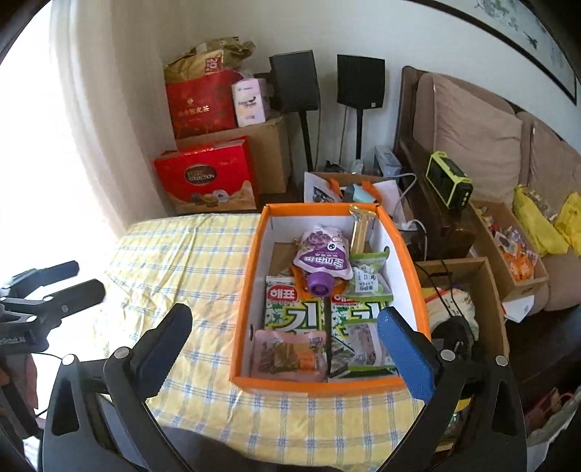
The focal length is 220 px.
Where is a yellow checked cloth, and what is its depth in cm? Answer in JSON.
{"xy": [190, 261], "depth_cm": 36.2}
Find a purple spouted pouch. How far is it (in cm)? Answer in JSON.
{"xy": [323, 251], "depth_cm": 29.5}
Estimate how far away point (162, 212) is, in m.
0.626
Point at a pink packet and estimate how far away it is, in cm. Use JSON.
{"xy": [281, 356], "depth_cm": 21.1}
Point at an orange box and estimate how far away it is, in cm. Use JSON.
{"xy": [285, 222], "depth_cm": 33.6}
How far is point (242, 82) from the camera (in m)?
0.569
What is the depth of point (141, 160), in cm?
50.4
